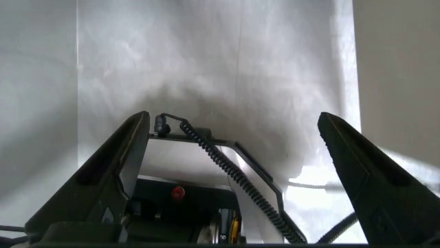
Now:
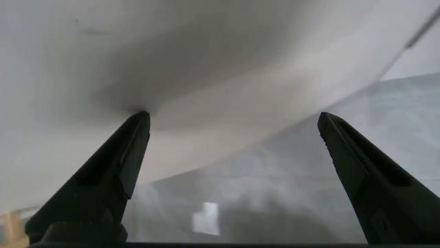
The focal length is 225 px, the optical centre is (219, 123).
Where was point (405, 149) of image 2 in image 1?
[354, 23]
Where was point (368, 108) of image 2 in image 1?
out of view
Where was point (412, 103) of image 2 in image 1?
out of view
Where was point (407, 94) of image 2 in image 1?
out of view
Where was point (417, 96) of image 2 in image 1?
out of view
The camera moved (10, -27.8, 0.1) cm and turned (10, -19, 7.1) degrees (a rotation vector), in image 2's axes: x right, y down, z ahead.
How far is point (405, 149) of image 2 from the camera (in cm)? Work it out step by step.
Same point in image 1: (354, 23)
Lens distortion: small
Corrected for the turn = (354, 23) rotated by (-10, 19, -7.1) degrees = (452, 21)
Disparity in y = 21 - 149 = -128 px
Pixels from centre = 21 - 123 = -102 px
Depth = (focal length * move down - pixels from centre * move ahead) / disparity = (225 * (-27.8) - (-102) * 0.1) / (-128) = (-6255 - (-10.2)) / (-128) = -6244.8 / (-128) = 48.8 cm
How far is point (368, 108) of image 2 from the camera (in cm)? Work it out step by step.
Same point in image 1: out of view, so can't triangulate
Depth ≈ 51.6 cm
